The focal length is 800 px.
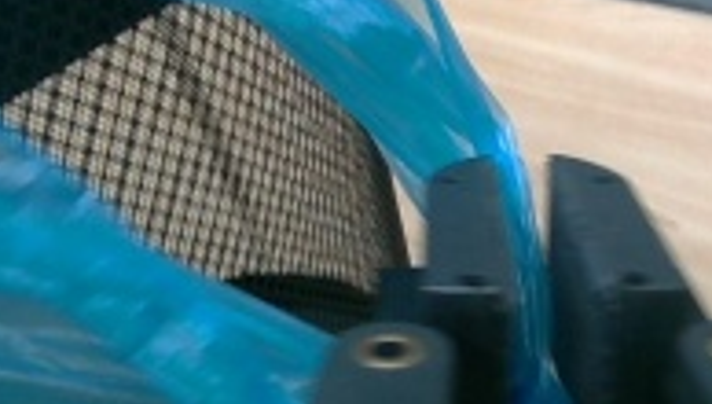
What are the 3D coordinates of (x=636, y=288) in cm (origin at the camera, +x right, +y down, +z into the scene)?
(2.7, 0.8, 7.3)

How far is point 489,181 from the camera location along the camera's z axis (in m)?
0.097

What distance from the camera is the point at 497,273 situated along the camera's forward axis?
3.07 inches

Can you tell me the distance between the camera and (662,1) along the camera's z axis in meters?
1.605

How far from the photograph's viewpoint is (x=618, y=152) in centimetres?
41.8

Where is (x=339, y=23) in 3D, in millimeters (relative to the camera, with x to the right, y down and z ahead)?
(-2, -24, 109)

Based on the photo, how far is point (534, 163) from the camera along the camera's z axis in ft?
1.405

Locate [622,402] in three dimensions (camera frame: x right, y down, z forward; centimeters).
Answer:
(2.6, 1.9, 7.5)

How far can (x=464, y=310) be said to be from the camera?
7.6 cm

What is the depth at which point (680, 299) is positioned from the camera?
0.238 ft

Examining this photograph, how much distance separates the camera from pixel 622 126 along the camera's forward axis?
0.435 meters

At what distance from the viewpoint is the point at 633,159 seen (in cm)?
41.2
